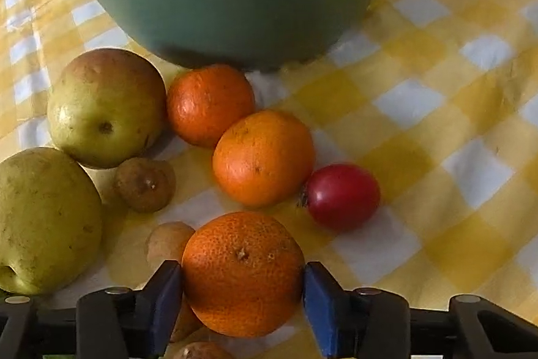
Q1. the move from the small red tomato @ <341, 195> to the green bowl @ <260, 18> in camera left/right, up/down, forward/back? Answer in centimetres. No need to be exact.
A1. 3 to the left, 8 up, 3 forward

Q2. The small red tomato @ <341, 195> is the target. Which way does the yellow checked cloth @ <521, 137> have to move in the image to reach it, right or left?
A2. left

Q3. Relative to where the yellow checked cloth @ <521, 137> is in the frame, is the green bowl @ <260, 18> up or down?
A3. up

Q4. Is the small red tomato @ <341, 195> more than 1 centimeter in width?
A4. yes

